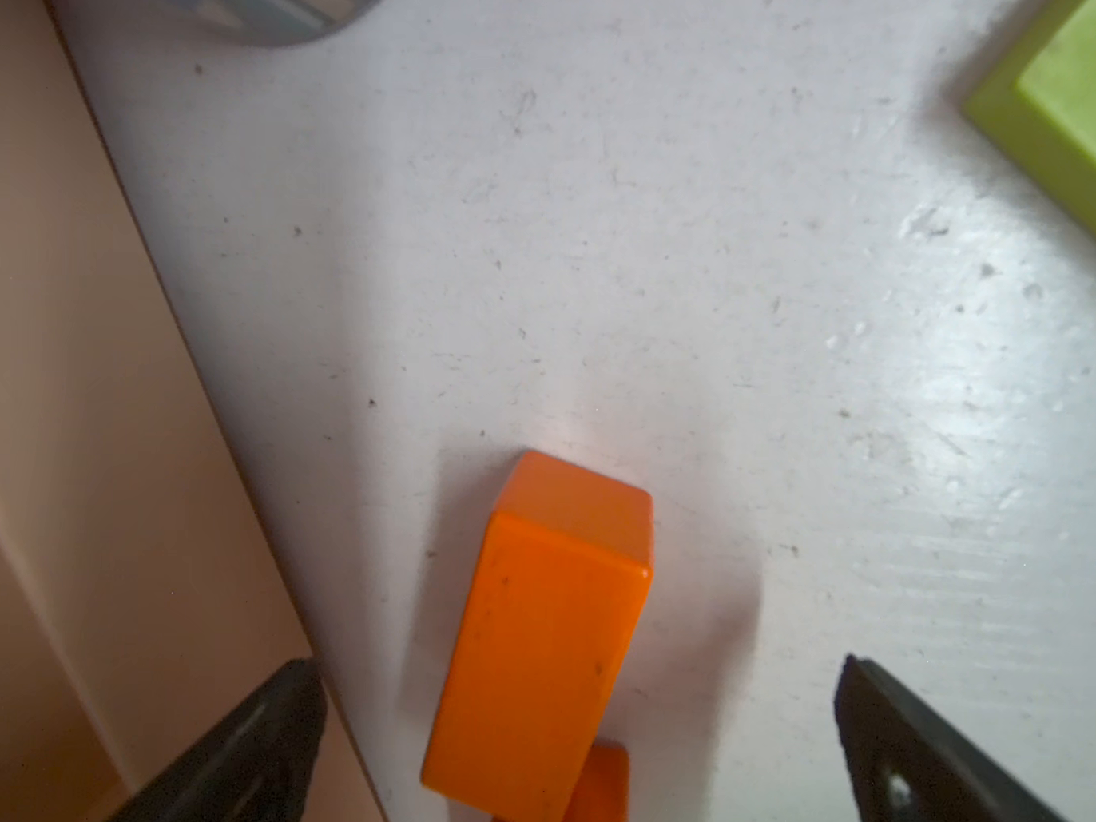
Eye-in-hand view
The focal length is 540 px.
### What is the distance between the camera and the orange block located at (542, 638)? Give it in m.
Roughly 0.094 m.

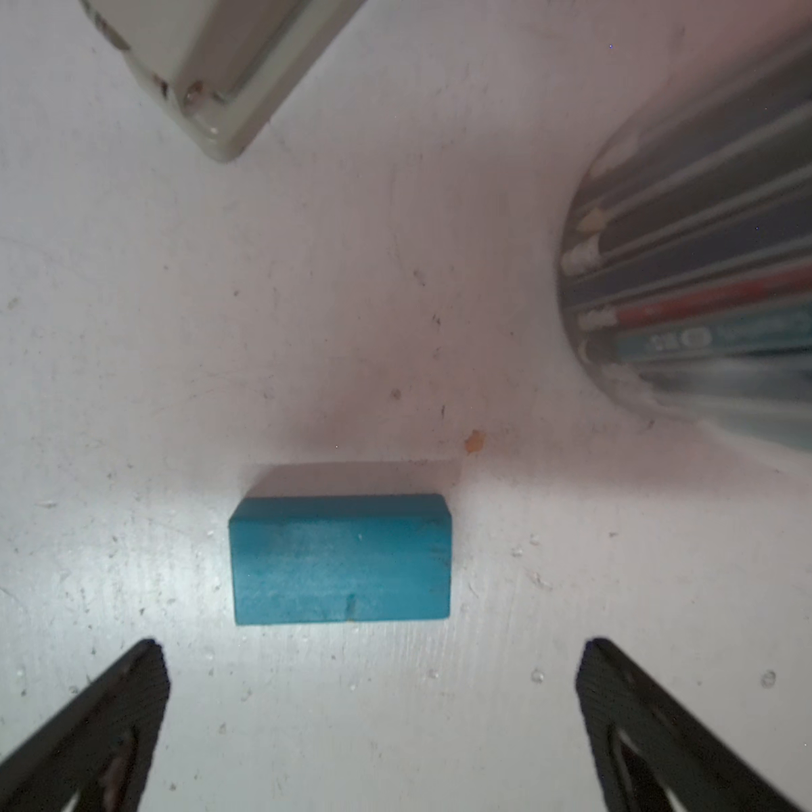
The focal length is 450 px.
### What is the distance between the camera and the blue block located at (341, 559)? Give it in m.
Roughly 0.123 m.

